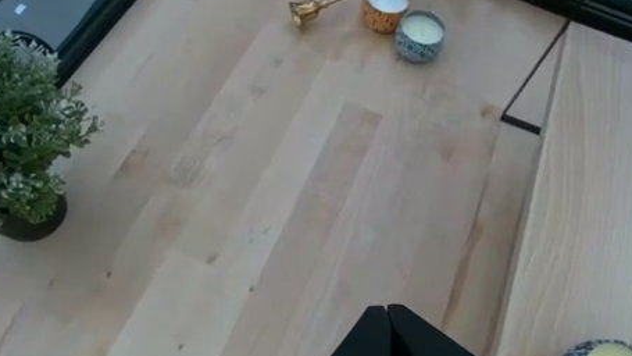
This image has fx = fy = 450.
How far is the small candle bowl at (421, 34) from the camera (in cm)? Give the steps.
Real size ≈ 5.8 cm
Opposite edges: (398, 31), (442, 42)
Size in the image = √((442 − 398)² + (42 − 31)²) = 45 px
Depth = focal length × real size / size in the image = 450 × 5.8 / 45 = 58.0 cm
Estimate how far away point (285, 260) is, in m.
0.46
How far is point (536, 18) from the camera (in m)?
0.64
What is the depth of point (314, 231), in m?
0.47
